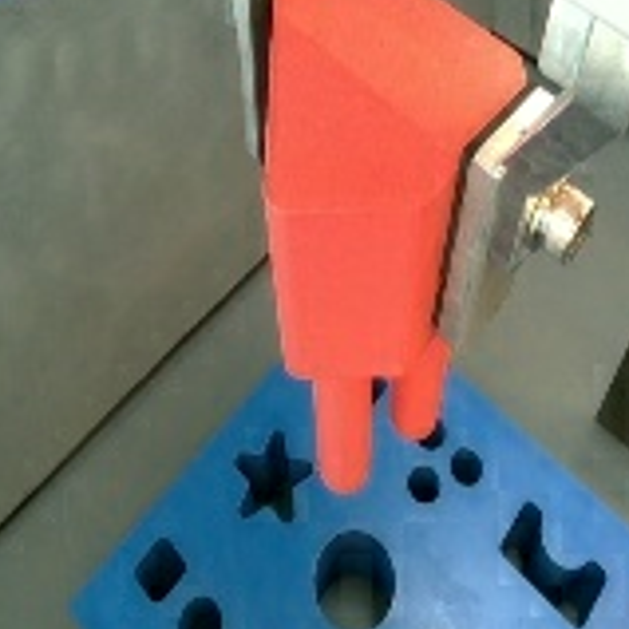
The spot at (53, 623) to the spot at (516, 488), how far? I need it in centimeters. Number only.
28.5
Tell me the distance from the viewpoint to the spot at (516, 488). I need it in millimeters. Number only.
351
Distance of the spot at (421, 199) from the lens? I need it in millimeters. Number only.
108
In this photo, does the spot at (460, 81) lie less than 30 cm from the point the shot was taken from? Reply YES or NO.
YES
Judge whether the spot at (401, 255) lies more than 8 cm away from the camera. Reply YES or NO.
YES
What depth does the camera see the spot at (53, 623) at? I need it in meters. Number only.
0.377
